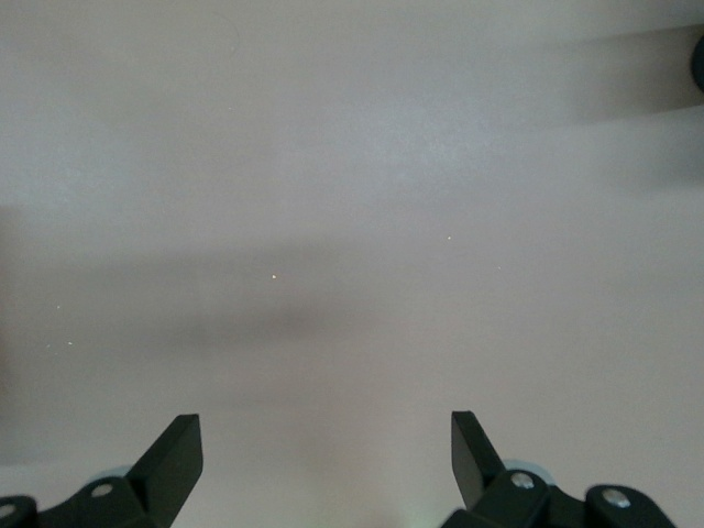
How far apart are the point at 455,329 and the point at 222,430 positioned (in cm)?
37.5

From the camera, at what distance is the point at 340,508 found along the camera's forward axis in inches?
25.80

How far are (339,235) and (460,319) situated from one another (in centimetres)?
20.7

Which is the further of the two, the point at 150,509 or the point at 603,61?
the point at 603,61

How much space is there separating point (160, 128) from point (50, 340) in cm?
34.5

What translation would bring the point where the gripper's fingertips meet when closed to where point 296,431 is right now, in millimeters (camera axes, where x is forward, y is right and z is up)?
(467, -76, -187)

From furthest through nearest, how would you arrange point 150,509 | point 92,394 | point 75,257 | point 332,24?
point 92,394 > point 75,257 > point 332,24 > point 150,509

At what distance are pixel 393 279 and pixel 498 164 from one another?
20.8cm

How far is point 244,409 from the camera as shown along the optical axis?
0.62 m

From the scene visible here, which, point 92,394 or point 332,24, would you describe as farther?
point 92,394

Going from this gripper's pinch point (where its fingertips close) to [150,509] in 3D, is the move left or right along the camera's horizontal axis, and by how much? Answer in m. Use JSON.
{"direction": "left", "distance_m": 0.032}

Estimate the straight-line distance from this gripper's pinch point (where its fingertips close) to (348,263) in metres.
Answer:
0.43

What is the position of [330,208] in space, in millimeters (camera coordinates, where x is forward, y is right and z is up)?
(572, -33, 77)

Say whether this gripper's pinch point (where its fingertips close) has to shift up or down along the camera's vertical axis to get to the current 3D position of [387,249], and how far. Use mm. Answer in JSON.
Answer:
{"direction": "up", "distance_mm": 82}

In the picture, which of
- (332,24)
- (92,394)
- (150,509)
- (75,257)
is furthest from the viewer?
(92,394)

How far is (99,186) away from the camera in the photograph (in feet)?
1.86

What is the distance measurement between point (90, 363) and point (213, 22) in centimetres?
50.0

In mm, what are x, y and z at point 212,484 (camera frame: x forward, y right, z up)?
(648, -218, -336)

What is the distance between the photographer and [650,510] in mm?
92

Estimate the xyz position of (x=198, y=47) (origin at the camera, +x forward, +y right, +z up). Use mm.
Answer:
(535, -198, 276)

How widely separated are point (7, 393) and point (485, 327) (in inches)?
27.72

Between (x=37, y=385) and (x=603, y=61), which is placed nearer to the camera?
(x=603, y=61)

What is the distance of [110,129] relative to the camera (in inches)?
21.77

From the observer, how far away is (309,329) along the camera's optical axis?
602mm

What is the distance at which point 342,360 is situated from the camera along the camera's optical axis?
0.61m

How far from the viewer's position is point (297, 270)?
1.925 ft

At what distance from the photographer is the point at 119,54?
0.54 metres
